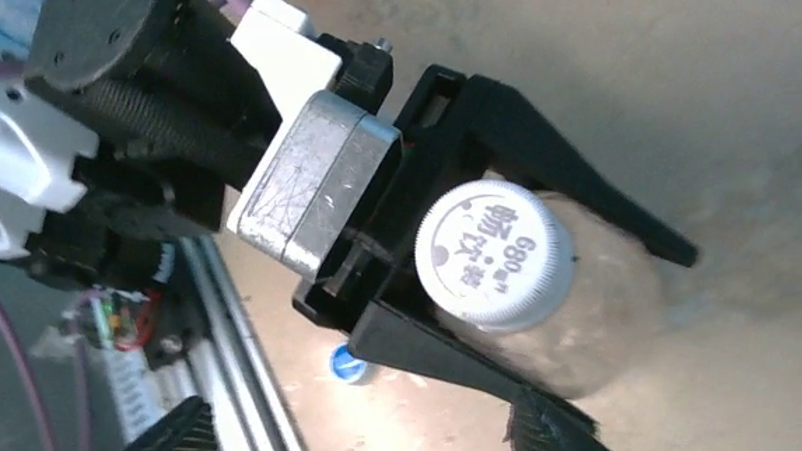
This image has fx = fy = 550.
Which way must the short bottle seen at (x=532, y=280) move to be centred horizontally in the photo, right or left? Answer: Left.
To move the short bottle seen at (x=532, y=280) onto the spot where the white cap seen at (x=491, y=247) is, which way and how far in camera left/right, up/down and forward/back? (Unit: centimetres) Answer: Left by 0.7 centimeters; up by 0.6 centimeters; forward by 0.5 centimeters.
